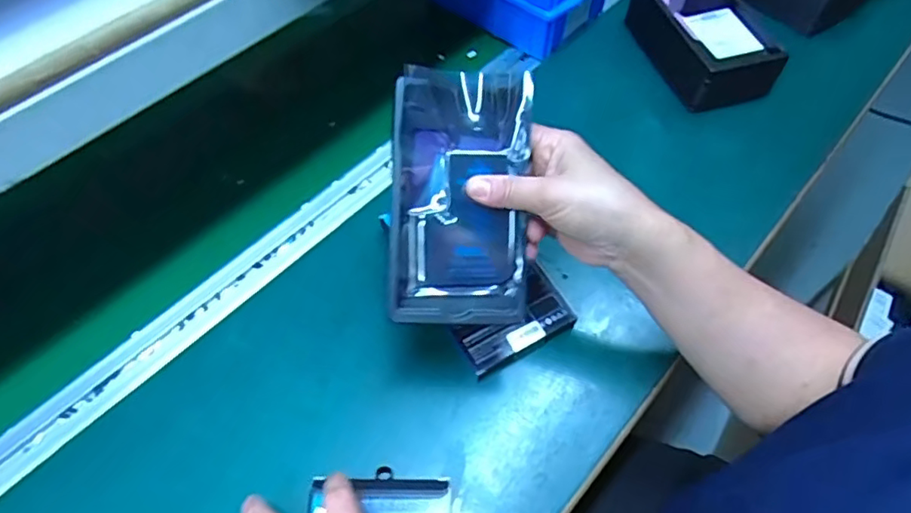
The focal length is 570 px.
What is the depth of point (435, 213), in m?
0.373
